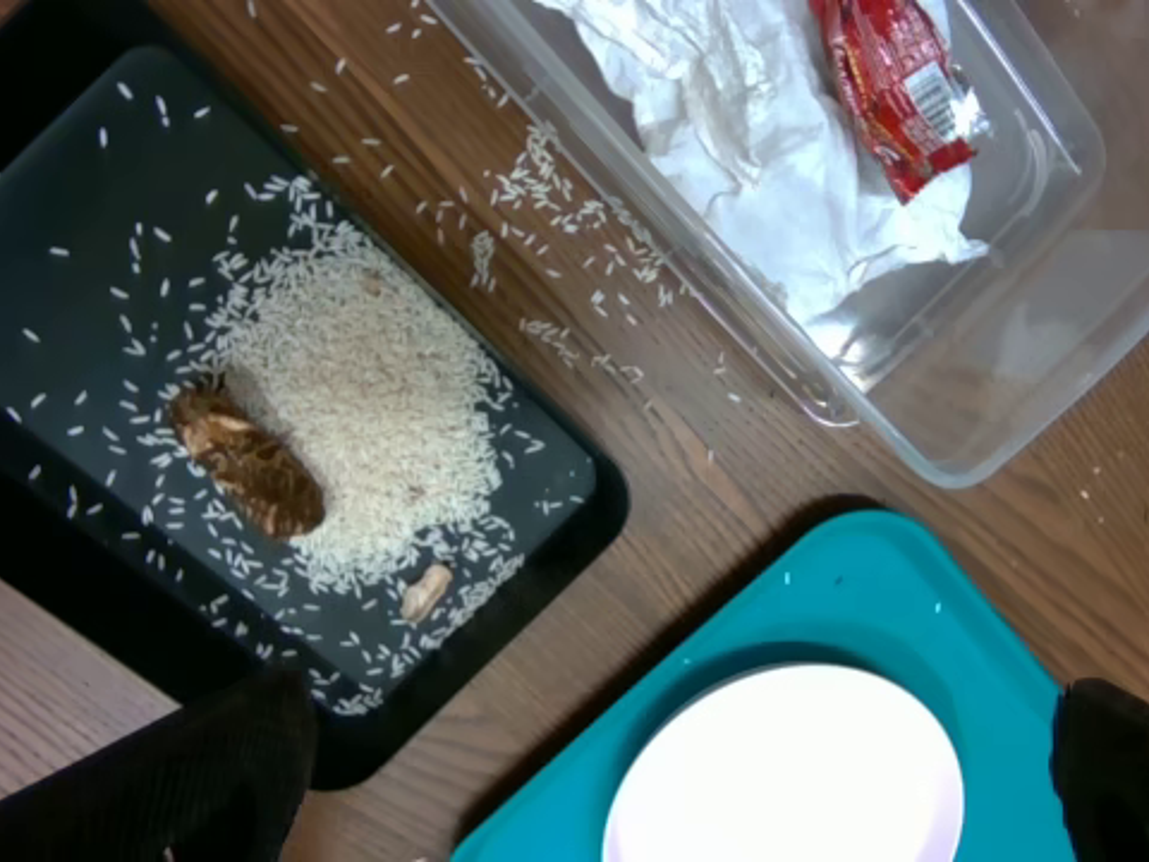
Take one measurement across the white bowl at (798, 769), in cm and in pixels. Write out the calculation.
True size ≈ 16.6 cm
Edges: (635, 762), (956, 762)
Size in the image = 956 − 635 = 321 px
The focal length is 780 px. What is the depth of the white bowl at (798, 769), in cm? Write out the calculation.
Depth = focal length × true size ÷ size in the image = 780 × 16.6 ÷ 321 = 40.3 cm
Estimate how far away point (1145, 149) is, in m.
0.32
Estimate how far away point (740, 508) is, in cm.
36.6
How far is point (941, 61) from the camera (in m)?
0.32
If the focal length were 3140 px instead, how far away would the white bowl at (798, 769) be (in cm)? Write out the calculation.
Depth = focal length × true size ÷ size in the image = 3140 × 16.6 ÷ 321 = 162.4 cm
